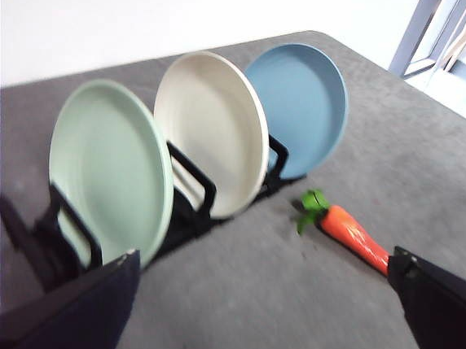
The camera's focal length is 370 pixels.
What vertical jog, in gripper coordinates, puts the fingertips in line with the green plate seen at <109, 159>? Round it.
down 5 cm
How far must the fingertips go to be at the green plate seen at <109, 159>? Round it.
34 cm
